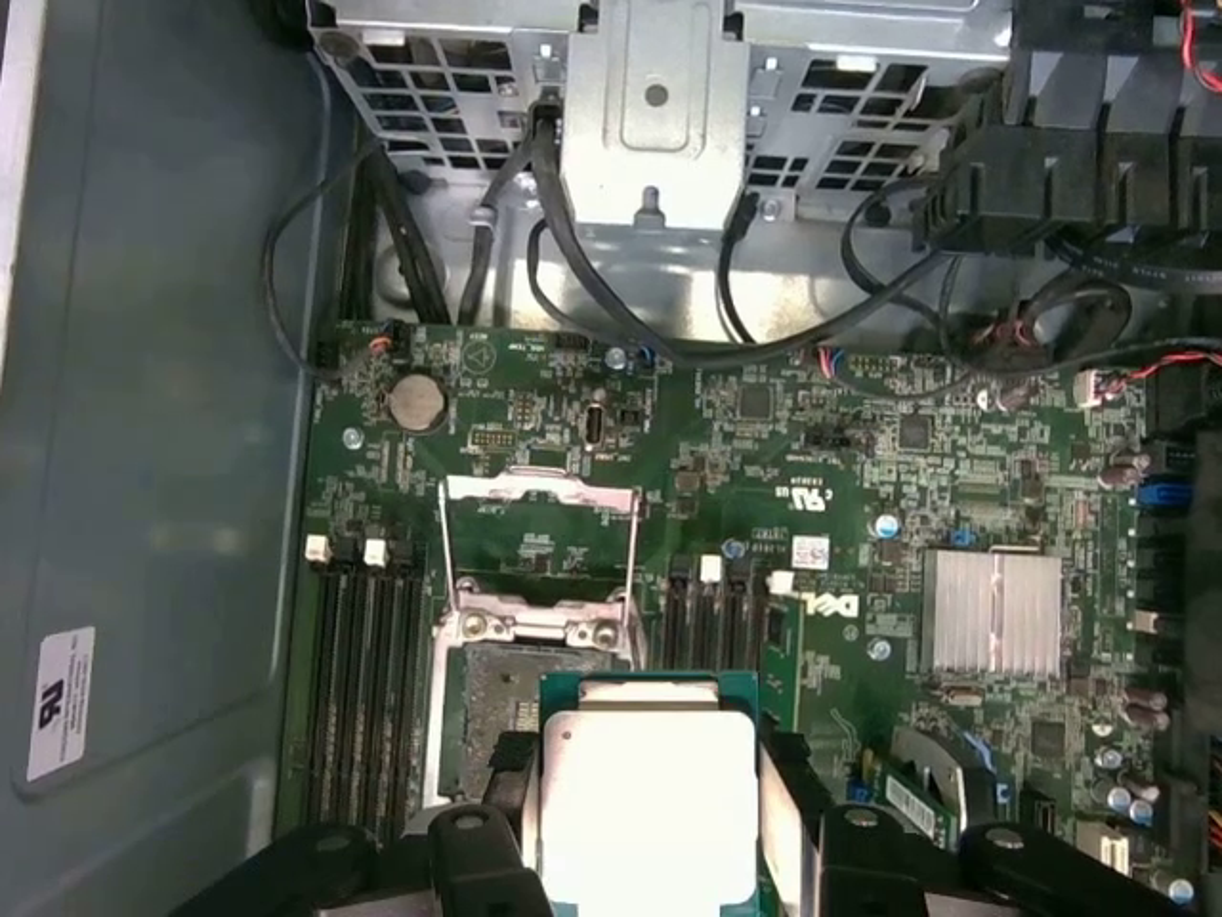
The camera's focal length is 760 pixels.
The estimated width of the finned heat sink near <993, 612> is 0.046 m.
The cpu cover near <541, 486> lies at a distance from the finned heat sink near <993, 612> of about 0.162 m.
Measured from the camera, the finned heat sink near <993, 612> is 0.259 m away.
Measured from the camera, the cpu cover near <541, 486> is 0.229 m away.
